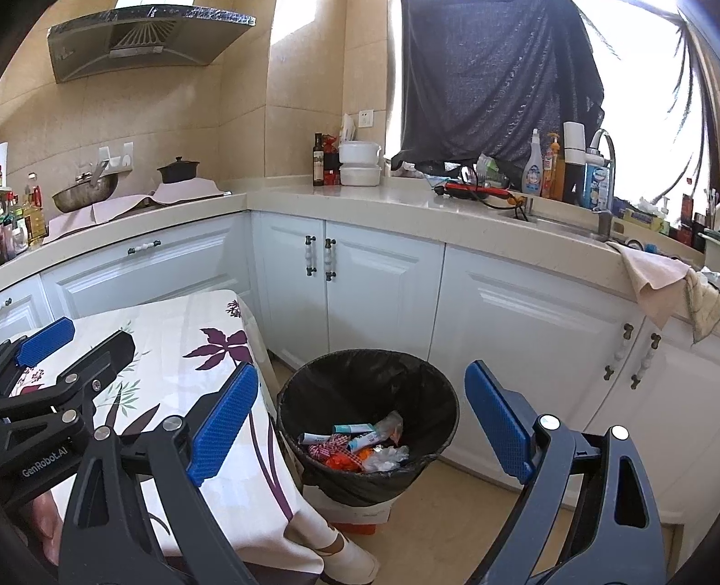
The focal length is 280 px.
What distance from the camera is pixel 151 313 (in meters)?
0.473

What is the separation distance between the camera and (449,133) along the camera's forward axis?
1005 mm

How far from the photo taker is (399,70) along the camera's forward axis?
40.89 inches

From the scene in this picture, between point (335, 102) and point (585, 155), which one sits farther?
point (335, 102)

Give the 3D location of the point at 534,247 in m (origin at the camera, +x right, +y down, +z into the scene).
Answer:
(0.293, -0.075, 0.403)

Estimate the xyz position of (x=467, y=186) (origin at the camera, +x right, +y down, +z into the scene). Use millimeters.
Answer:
(325, -320, 768)

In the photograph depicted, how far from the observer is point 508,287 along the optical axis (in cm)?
48.0

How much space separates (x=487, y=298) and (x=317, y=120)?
1.106 meters

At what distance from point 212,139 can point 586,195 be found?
5.686ft

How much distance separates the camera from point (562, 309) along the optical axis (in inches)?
16.35

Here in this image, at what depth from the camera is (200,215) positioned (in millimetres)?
804

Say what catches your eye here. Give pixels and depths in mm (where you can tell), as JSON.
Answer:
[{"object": "black bag", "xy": [316, 387], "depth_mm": 471}, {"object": "L-shaped counter", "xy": [406, 200]}, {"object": "cloth", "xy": [657, 277]}]

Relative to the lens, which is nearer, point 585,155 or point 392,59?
point 585,155

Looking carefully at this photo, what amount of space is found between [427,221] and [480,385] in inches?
18.41

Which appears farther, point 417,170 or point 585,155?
point 417,170

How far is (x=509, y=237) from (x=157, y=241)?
3.079ft

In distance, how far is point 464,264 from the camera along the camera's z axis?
0.529 metres

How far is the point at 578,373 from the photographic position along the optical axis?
417mm
